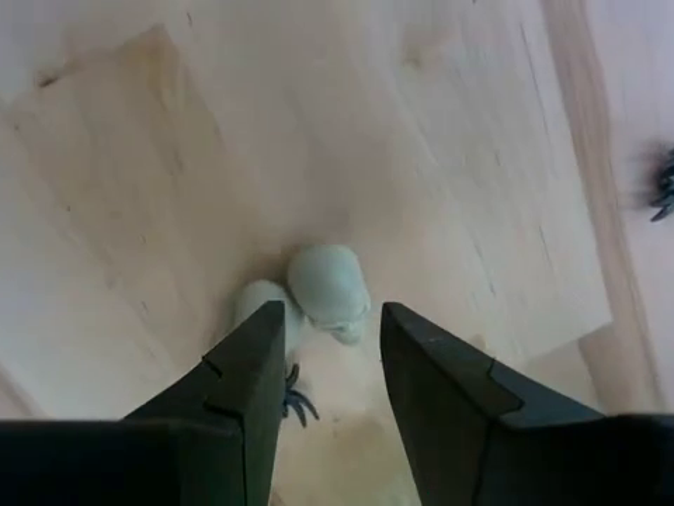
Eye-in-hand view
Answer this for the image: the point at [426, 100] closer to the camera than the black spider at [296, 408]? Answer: Yes.
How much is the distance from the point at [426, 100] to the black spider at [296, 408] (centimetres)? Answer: Around 10.1 cm.
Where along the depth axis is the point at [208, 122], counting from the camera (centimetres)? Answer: It's 11.3 cm away.
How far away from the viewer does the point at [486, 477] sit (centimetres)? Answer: It's about 6.4 cm away.
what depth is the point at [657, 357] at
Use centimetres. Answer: It's 17.1 cm away.
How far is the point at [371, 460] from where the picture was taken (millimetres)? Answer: About 164 mm from the camera.
